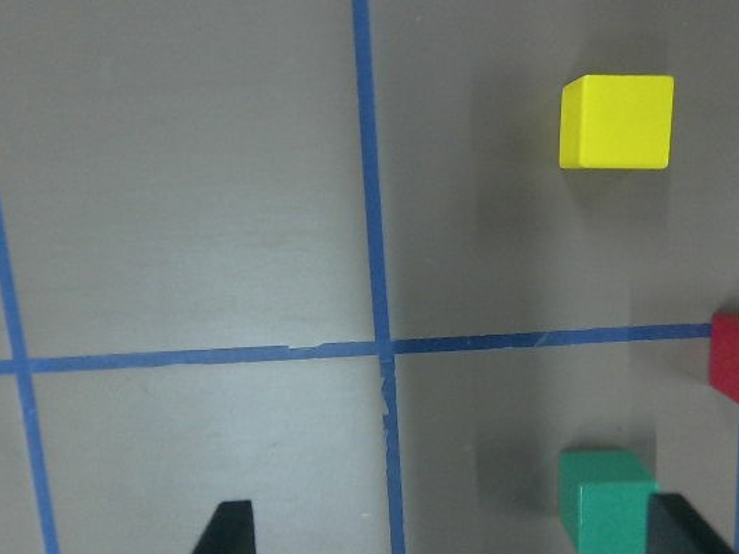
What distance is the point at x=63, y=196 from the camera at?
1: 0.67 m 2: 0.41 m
2

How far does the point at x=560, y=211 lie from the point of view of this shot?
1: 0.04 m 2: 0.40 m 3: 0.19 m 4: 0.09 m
2

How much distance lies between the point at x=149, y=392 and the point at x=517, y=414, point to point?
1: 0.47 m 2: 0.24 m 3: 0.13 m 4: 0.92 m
2

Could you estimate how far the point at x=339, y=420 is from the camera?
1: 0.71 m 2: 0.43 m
2

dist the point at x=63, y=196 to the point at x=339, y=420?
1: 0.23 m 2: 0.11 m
1

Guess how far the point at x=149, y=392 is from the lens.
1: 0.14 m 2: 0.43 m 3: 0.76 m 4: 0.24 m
2

